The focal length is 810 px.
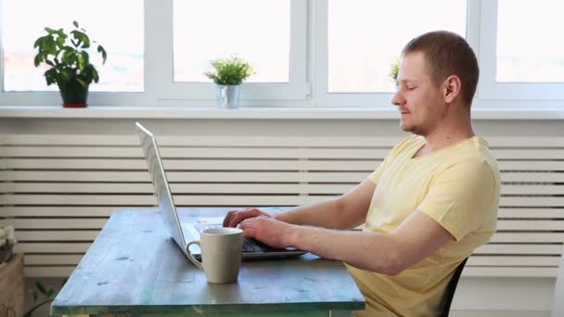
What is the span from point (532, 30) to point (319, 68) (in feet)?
3.05

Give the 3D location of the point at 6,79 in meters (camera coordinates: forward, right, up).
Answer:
(3.42, -1.16, 0.33)

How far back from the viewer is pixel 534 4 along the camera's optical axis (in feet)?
11.3

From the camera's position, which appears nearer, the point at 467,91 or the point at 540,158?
the point at 467,91

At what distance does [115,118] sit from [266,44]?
70cm

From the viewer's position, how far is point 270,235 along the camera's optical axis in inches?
64.6

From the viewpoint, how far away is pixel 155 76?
3402mm

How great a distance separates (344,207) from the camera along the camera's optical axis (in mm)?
2141

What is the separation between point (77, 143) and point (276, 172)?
0.80 metres

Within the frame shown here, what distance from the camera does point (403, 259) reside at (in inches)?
63.9

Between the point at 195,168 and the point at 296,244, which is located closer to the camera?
the point at 296,244

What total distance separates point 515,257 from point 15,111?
211 centimetres

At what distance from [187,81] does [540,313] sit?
1797 millimetres

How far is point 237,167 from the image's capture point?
128 inches

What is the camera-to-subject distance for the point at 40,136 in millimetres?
3215

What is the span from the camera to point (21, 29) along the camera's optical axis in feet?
11.1

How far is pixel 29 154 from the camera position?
3227mm

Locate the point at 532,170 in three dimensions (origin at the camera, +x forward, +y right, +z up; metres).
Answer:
(3.28, 1.02, -0.05)

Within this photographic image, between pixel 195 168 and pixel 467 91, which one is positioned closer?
pixel 467 91

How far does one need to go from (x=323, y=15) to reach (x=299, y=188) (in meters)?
0.74

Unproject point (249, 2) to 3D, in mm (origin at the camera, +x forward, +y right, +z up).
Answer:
(3379, -133, 651)
